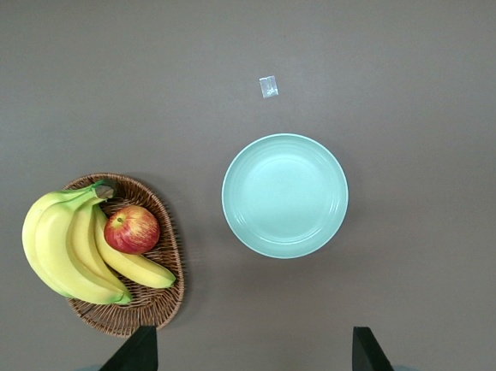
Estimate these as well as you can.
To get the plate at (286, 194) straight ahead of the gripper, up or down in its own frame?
The gripper should go up.
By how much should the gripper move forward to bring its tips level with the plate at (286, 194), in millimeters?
377 mm or so.
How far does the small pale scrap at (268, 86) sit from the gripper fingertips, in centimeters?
My estimate: 42.5 cm.
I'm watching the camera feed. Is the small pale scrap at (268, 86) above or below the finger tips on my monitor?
In the picture, the small pale scrap at (268, 86) is above the finger tips.
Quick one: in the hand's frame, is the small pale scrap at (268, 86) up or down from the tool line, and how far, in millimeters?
Move the gripper 219 mm up.
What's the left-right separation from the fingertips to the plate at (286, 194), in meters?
Approximately 0.025 m to the right.
